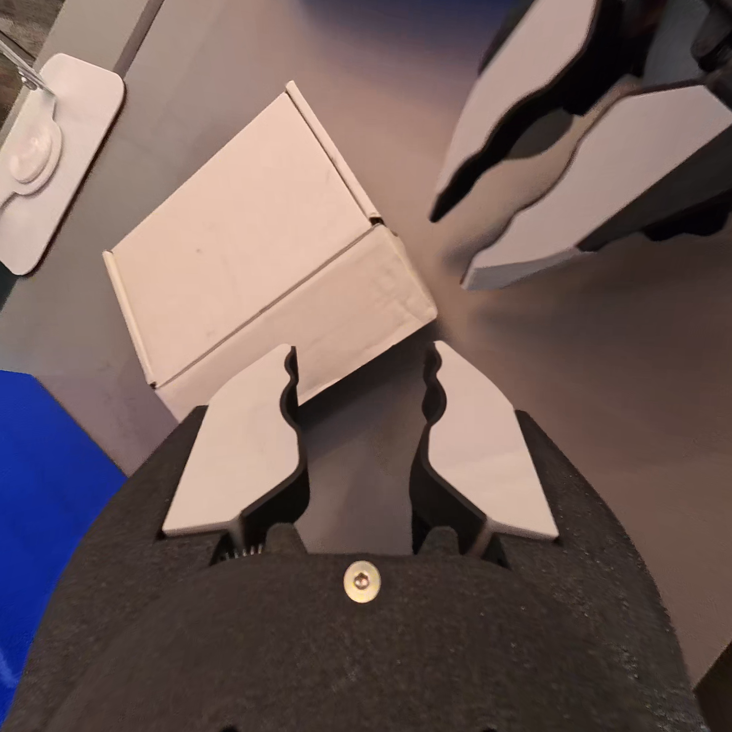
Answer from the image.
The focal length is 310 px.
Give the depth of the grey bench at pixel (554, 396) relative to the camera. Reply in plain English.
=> The range from the camera to the grey bench at pixel (554, 396) is 15.8 centimetres.
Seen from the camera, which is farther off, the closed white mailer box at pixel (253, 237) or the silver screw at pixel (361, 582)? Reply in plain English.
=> Of the closed white mailer box at pixel (253, 237) and the silver screw at pixel (361, 582), the camera is farther from the closed white mailer box.
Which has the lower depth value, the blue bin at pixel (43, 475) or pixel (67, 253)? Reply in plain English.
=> Comparing the blue bin at pixel (43, 475) with pixel (67, 253), the nearer to the camera is the blue bin at pixel (43, 475).
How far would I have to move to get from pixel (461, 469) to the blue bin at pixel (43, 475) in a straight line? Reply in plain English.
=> Taking depth into account, pixel (461, 469) and the blue bin at pixel (43, 475) are 26.6 centimetres apart.
